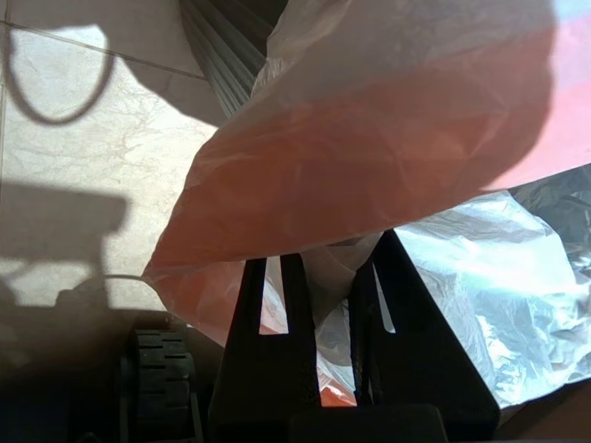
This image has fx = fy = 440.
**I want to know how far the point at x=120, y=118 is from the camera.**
36.7 centimeters

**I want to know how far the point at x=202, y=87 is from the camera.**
37.5 centimeters

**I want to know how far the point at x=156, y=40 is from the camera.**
33.9 centimeters

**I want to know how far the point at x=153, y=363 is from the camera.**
45.1 centimeters

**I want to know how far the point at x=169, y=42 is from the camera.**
34.3 centimeters

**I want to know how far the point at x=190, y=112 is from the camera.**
38.4 centimeters

